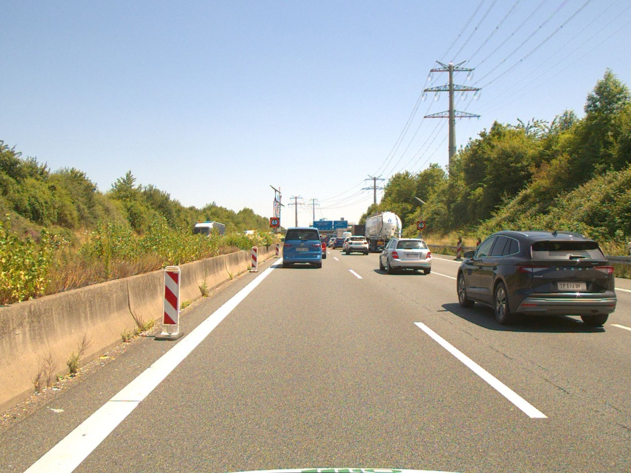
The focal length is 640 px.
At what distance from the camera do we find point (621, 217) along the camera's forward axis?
3324 cm

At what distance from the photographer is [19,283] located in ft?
20.0

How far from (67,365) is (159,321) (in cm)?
416

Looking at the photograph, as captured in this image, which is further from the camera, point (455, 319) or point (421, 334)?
point (455, 319)

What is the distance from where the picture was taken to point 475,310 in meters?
13.1

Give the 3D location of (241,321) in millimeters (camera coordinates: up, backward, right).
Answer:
(-1452, -11468, -1338)

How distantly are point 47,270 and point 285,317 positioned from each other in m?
5.43

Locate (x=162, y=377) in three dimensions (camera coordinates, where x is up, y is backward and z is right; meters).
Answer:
(-1.44, -6.82, -1.64)

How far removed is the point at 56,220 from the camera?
225 ft

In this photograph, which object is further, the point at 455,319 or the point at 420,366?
the point at 455,319

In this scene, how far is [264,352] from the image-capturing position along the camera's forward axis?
8.31 m

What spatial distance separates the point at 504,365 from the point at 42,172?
7309cm

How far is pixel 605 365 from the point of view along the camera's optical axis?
7.48 meters

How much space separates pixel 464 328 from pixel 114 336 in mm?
5578

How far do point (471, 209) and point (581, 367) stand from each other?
2628 inches

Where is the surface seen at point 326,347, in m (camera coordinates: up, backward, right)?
(-1.45, -8.75, 0.15)

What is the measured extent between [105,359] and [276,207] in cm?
6787

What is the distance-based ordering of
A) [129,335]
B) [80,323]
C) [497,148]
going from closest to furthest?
[80,323] < [129,335] < [497,148]

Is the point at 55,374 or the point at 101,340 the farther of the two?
the point at 101,340

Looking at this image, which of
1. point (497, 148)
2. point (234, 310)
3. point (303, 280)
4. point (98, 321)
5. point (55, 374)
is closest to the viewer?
point (55, 374)

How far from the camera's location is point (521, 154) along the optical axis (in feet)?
211

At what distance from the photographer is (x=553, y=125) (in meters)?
61.2

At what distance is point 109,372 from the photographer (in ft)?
23.1
